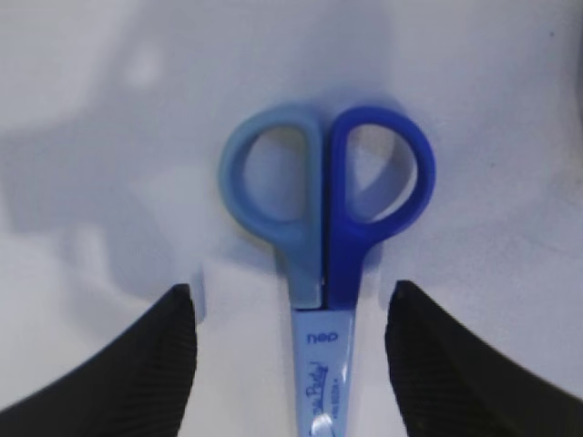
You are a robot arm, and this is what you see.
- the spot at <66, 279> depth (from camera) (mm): 126
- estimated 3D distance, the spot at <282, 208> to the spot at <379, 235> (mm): 26
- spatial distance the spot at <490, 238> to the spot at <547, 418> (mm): 70
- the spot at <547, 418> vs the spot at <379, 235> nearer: spot at <547, 418>
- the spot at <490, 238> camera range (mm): 126
